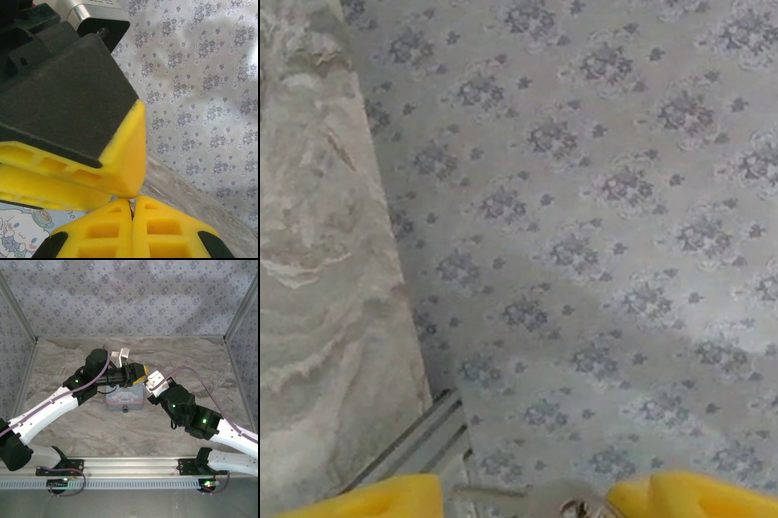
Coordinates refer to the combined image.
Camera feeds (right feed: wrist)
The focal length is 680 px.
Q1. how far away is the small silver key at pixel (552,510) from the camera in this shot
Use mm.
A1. Approximately 108 mm.

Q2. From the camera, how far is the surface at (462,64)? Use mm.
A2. Approximately 676 mm.

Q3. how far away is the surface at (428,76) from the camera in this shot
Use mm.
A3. Approximately 691 mm.

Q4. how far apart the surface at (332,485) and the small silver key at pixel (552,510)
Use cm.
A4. Approximately 48.7 cm.

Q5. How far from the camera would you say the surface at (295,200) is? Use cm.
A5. Approximately 54.6 cm.

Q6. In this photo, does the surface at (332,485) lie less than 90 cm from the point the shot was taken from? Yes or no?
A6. Yes.

